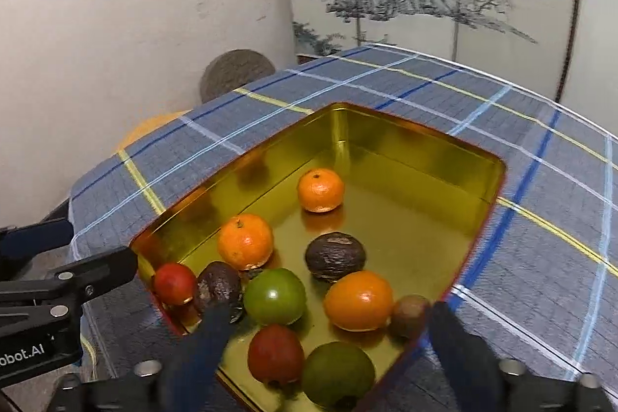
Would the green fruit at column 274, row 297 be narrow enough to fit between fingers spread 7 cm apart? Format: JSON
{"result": true}
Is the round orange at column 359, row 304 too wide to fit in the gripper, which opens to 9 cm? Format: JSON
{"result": false}
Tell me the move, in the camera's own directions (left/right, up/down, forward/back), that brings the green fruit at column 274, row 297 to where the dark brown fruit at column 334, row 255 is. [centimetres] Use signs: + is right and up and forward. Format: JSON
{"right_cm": 3.3, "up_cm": 2.2, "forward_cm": 2.1}
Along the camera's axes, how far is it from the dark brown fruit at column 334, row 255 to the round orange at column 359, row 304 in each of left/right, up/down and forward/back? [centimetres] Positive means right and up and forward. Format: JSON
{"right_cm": 1.3, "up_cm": -2.4, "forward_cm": -2.6}
